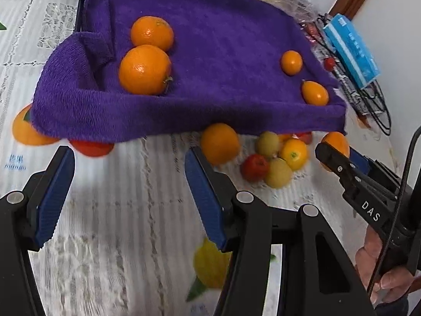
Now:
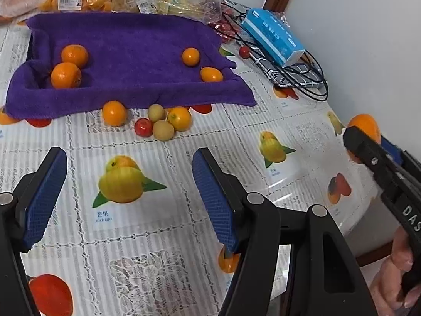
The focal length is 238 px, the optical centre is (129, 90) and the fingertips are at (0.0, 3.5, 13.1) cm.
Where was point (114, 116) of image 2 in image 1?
[220, 147]
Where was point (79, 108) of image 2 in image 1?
[165, 129]
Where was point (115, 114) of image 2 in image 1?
[222, 145]
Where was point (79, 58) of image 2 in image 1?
[163, 41]
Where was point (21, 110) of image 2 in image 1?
[62, 124]
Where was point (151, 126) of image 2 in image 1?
[268, 167]
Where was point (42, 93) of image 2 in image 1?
[108, 100]
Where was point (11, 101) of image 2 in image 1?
[45, 104]
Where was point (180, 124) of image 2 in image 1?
[297, 165]
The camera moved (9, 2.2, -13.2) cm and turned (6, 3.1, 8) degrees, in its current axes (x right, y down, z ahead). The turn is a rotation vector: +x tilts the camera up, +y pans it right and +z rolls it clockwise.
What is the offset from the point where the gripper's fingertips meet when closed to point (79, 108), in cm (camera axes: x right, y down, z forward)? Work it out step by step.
Match in image 1: (165, 129)
Lens distortion: small
With the camera's turn undone = (165, 129) rotated by (-6, -3.1, -8) degrees = (159, 150)
Disparity in x = 159 − 79 = 80 px
Pixels from centre = 159 − 129 = 30 px
Depth = (focal length × move right − pixels from centre × move ahead) / disparity = (238 × 9 − 30 × (-13.2)) / 80 = (2142 − (-396)) / 80 = 2538 / 80 = 31.7 cm
Right of the camera = (x − centre x) × depth / focal length = (79 − 129) × 31.7 / 238 = -6.7 cm
Down from the camera = (y − centre y) × depth / focal length = (108 − 90) × 31.7 / 238 = 2.4 cm
Offset = (right, down, depth) − fingertips = (-6.7, 2.4, 31.7) − (0.0, 3.5, 13.1) = (-6.7, -1.1, 18.6) cm
Between the fingers? no
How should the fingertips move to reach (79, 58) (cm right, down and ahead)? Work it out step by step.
Match in image 1: (163, 41)
Lens distortion: small
With the camera's turn undone = (163, 41) rotated by (-6, -3.1, -8) degrees = (144, 63)
Disparity in x = 144 − 79 = 65 px
Pixels from centre = 144 − 129 = 15 px
Depth = (focal length × move right − pixels from centre × move ahead) / disparity = (238 × 9 − 15 × (-13.2)) / 65 = (2142 − (-198)) / 65 = 2340 / 65 = 36.0 cm
Right of the camera ≈ -7.8 cm
Down from the camera ≈ -4.9 cm
Offset = (right, down, depth) − fingertips = (-7.8, -4.9, 36.0) − (0.0, 3.5, 13.1) = (-7.8, -8.4, 22.9) cm
Between the fingers? no
